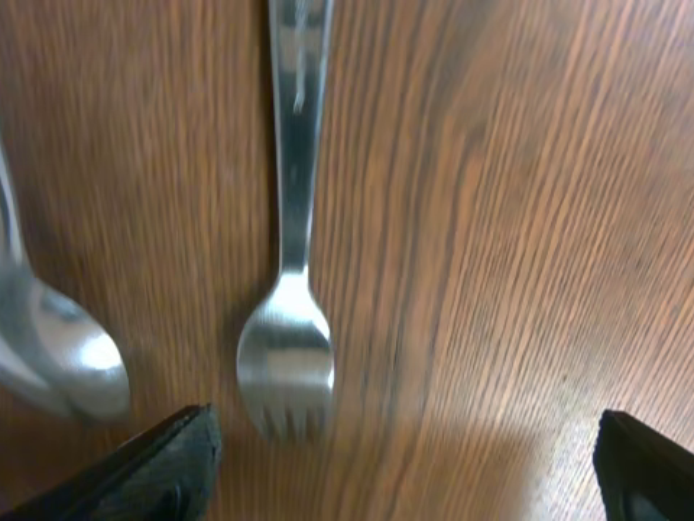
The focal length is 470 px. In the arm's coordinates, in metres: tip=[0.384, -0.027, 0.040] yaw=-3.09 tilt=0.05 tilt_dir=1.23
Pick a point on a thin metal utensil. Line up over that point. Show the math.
Thin metal utensil: at (285, 356)
Going straight down, the gripper lands at: (405, 302)
Gap right in the picture ≈ -0.037 m
Gap up in the picture ≈ -0.019 m
Picture right, in the arm's axes = (cos(yaw), sin(yaw)) = (cos(-3.09), sin(-3.09)) = (-0.999, -0.052)
Picture up, in the arm's axes = (-sin(yaw), cos(yaw)) = (0.052, -0.999)
Move = gap right × picture right + gap up × picture up = -0.037 × (-0.999, -0.052) + (-0.019) × (0.052, -0.999) = (0.036, 0.021) m
Target = tip + move = (0.384, -0.027) + (0.036, 0.021) = (0.420, -0.006) m
Length of the move = √(0.036² + 0.021²) = 0.042 m
Lined up before the move (within 0.02 m)? 0.042 ≥ 0.02, so no
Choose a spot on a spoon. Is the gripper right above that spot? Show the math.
Spoon: at (25, 332)
Going straight down, the gripper lands at: (405, 302)
Gap right in the picture ≈ -0.111 m
Gap up in the picture ≈ -0.007 m
Picture right, in the arm's axes = (cos(yaw), sin(yaw)) = (cos(-3.09), sin(-3.09)) = (-0.999, -0.052)
Picture up, in the arm's axes = (-sin(yaw), cos(yaw)) = (0.052, -0.999)
Move = gap right × picture right + gap up × picture up = -0.111 × (-0.999, -0.052) + (-0.007) × (0.052, -0.999) = (0.111, 0.013) m
Target = tip + move = (0.384, -0.027) + (0.111, 0.013) = (0.495, -0.014) m
Length of the move = √(0.111² + 0.013²) = 0.112 m
Lined up (within 0.02 m)? 0.112 ≥ 0.02, so no
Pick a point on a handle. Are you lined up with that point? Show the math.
Handle: at (295, 51)
Going straight down, the gripper lands at: (405, 302)
Gap right in the picture ≈ -0.026 m
Gap up in the picture ≈ 0.067 m
Picture right, in the arm's axes = (cos(yaw), sin(yaw)) = (cos(-3.09), sin(-3.09)) = (-0.999, -0.052)
Picture up, in the arm's axes = (-sin(yaw), cos(yaw)) = (0.052, -0.999)
Move = gap right × picture right + gap up × picture up = -0.026 × (-0.999, -0.052) + 0.067 × (0.052, -0.999) = (0.029, -0.066) m
Target = tip + move = (0.384, -0.027) + (0.029, -0.066) = (0.413, -0.093) m
Length of the move = √(0.029² + (-0.066)²) = 0.072 m
Lined up (within 0.02 m)? 0.072 ≥ 0.02, so no
